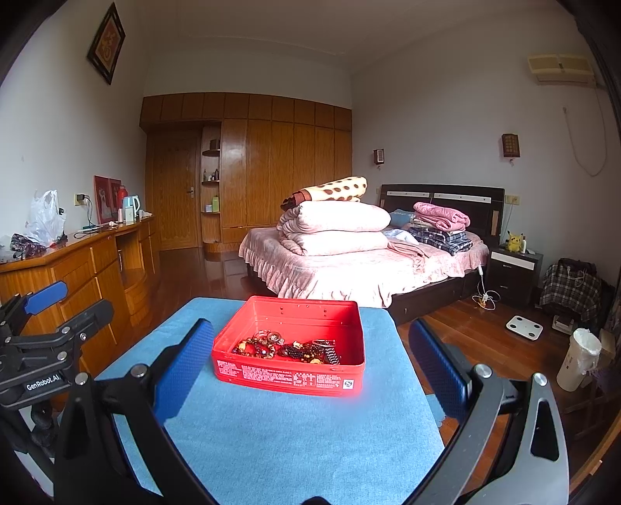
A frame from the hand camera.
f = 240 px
[INFO] point-to-point distance the spot at column 137, row 322–the blue-covered table at column 295, row 435: 1.66 m
[INFO] greater camera distance (the spot at column 468, row 190, the blue-covered table at column 295, row 435): The spot at column 468, row 190
[INFO] depth at the spot at column 444, row 153: 2.36 m
[INFO] farther from lens, the spot at column 137, row 322 or the spot at column 451, row 202: The spot at column 451, row 202
